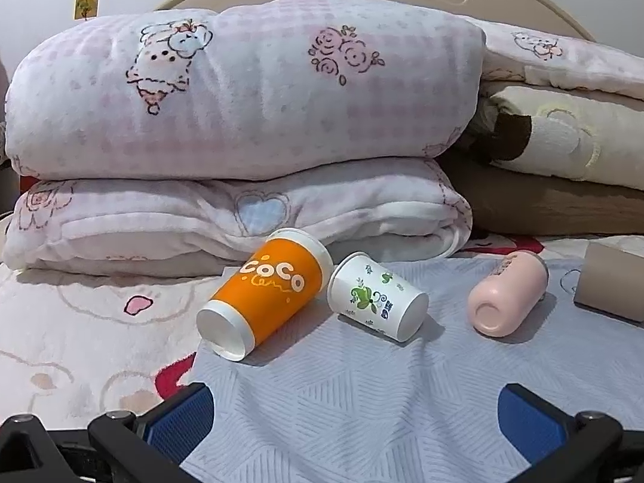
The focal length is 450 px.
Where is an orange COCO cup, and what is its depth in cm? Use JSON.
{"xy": [290, 268], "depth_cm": 42.1}
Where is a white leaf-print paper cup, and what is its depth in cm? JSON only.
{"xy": [367, 293], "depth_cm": 40.8}
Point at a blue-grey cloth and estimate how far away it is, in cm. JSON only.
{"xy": [337, 414], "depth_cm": 34.1}
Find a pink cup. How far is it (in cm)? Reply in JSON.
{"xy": [506, 295], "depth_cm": 40.8}
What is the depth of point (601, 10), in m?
0.910
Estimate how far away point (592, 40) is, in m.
0.918
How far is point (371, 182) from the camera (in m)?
0.533
